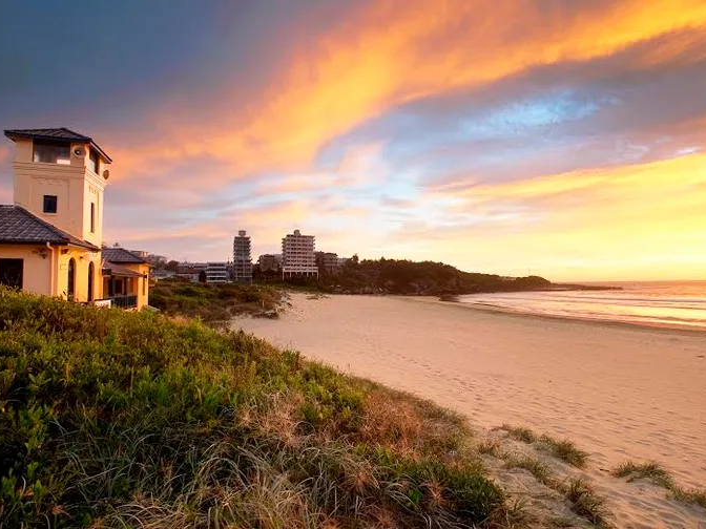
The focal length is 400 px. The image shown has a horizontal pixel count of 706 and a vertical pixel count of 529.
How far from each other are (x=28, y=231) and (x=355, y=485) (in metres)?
15.2

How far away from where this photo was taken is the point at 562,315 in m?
32.1

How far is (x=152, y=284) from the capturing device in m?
35.9

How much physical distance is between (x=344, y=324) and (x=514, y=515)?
21.3m

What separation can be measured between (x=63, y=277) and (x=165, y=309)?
11.0 meters

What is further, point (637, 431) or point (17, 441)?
point (637, 431)

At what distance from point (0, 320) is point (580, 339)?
70.3 feet

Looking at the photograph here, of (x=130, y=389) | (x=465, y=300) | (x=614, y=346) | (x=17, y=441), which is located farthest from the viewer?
(x=465, y=300)

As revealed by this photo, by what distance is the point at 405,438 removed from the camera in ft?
15.4

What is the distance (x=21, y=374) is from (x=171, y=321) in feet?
13.0

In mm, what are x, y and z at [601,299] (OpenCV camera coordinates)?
(34729, 4949, 53705)

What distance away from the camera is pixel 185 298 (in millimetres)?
27504

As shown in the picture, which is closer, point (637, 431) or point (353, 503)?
point (353, 503)

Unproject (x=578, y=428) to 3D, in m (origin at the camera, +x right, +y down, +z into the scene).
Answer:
(4.17, 3.04, 7.13)

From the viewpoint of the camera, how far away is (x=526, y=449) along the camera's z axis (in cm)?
560

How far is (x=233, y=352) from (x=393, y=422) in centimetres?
288

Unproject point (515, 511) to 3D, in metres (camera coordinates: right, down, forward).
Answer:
(1.42, 2.16, 3.39)

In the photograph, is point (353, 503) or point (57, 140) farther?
point (57, 140)

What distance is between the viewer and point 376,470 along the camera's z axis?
359 cm

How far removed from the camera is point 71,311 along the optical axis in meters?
6.35

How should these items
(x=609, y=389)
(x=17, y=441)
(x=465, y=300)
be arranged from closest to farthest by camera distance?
(x=17, y=441) → (x=609, y=389) → (x=465, y=300)

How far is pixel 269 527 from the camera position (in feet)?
9.04

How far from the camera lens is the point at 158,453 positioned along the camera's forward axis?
3.47m
